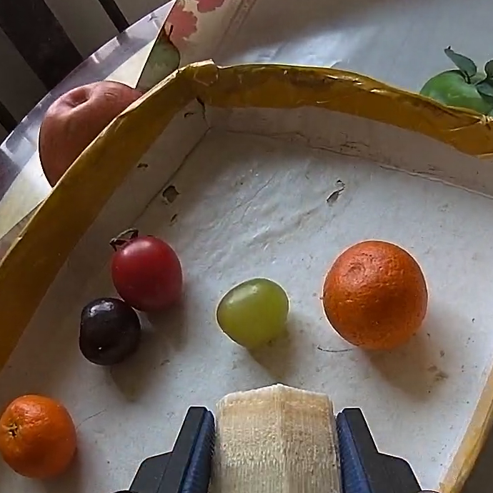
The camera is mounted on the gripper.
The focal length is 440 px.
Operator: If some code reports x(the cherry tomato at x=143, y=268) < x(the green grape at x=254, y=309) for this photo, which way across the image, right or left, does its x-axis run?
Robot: Right
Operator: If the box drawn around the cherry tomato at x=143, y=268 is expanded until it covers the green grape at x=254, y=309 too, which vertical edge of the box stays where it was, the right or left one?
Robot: Left
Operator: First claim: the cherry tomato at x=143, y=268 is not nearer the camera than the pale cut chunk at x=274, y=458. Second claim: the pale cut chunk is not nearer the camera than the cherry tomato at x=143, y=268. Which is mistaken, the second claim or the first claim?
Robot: The second claim
